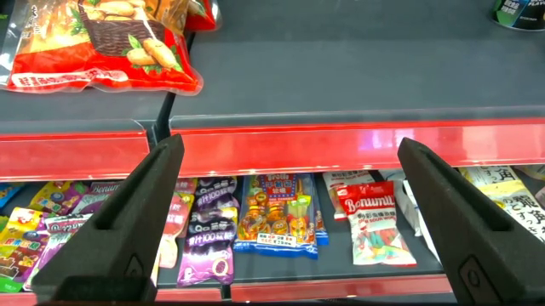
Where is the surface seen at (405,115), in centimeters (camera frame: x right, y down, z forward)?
(11.1, -3.6, 23.1)

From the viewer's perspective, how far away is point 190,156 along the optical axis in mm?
243

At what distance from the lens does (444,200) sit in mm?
90

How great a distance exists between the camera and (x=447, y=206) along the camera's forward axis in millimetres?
88

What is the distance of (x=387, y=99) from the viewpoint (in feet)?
0.791

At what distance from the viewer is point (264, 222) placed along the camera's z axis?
0.497 metres

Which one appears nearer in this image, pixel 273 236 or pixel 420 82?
pixel 420 82

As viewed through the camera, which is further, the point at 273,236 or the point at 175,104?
the point at 273,236

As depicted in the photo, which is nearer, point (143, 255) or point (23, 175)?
point (143, 255)

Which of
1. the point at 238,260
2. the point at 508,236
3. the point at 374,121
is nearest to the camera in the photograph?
the point at 508,236

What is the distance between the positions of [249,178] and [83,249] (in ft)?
1.589

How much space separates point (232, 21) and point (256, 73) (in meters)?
0.128

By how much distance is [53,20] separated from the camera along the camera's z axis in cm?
27.3

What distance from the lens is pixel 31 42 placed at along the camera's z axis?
0.884 feet

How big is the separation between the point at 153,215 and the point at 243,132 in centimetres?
14.7

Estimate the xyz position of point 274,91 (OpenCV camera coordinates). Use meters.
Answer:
(0.002, -0.059, 0.249)

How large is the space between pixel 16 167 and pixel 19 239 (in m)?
0.385

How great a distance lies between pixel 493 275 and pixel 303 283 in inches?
16.96

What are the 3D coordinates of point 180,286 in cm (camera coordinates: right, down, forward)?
(-15.3, 21.4, 46.2)

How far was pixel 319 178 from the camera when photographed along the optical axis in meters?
0.585

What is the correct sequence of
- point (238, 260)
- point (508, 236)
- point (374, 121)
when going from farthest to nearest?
1. point (238, 260)
2. point (374, 121)
3. point (508, 236)

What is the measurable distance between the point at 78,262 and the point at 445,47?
0.357 meters

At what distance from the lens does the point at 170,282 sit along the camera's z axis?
0.467 meters
